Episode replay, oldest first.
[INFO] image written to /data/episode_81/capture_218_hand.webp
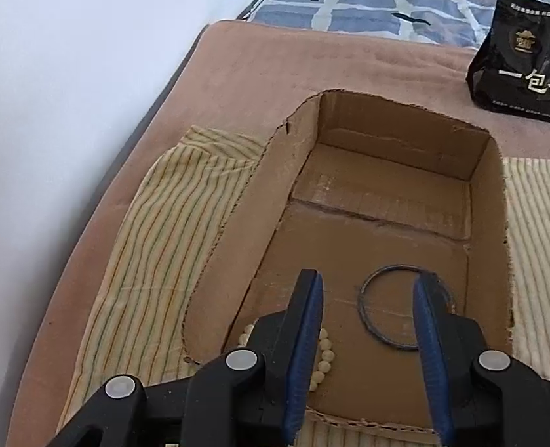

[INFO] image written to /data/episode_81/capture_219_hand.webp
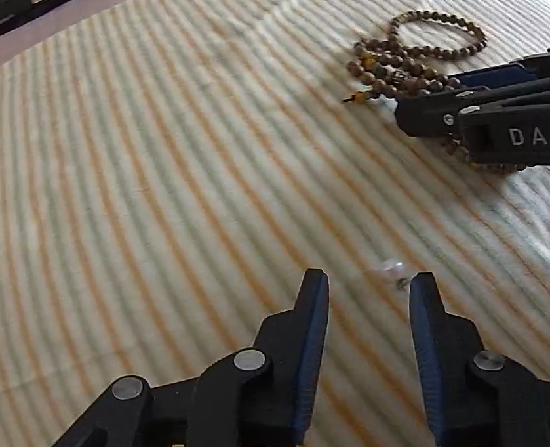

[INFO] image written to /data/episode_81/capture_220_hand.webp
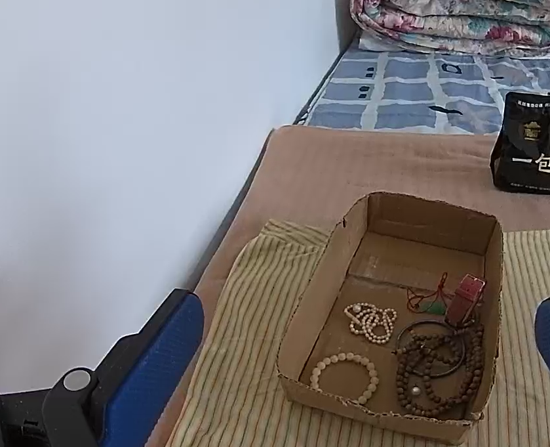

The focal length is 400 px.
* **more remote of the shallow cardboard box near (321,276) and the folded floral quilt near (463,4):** The folded floral quilt
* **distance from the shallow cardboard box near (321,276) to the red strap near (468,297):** 0.145 m
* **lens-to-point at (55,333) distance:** 0.300 m
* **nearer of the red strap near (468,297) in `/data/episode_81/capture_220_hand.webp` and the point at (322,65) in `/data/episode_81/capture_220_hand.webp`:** The red strap near (468,297) in `/data/episode_81/capture_220_hand.webp`
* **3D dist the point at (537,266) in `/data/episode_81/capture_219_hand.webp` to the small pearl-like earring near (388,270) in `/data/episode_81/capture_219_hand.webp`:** 0.066 m
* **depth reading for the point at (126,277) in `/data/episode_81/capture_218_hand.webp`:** 0.301 m
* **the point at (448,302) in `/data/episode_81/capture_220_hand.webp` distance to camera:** 0.401 m
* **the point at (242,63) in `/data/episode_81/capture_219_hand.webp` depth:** 0.211 m
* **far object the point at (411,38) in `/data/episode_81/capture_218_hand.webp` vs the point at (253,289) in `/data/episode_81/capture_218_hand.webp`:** The point at (411,38) in `/data/episode_81/capture_218_hand.webp`
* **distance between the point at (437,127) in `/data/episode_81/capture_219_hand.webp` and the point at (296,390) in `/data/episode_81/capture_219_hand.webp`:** 0.133 m
